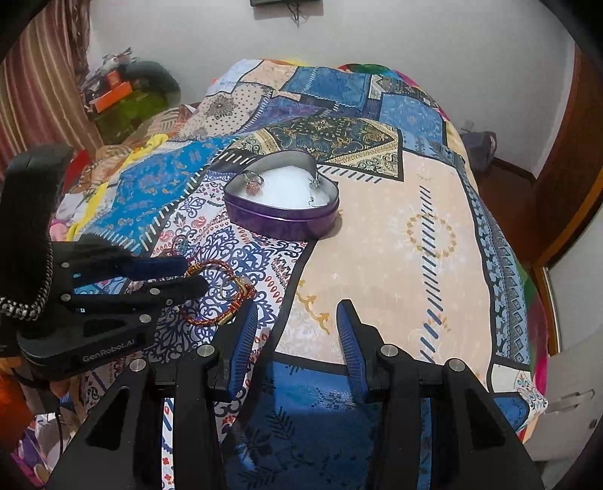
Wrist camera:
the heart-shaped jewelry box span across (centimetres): 9.9
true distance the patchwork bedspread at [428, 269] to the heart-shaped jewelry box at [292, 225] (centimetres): 12.1
